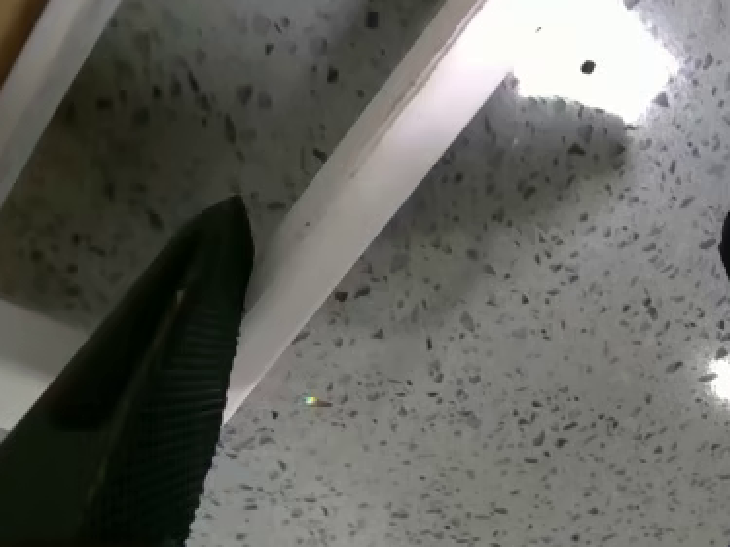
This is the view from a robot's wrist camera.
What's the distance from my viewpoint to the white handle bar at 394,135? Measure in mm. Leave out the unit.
100

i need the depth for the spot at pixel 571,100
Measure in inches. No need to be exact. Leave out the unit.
5

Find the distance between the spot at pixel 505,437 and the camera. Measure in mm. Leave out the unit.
178

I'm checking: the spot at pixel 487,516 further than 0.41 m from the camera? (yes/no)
no

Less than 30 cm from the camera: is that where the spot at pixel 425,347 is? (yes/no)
yes

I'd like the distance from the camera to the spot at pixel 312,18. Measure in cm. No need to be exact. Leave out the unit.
12

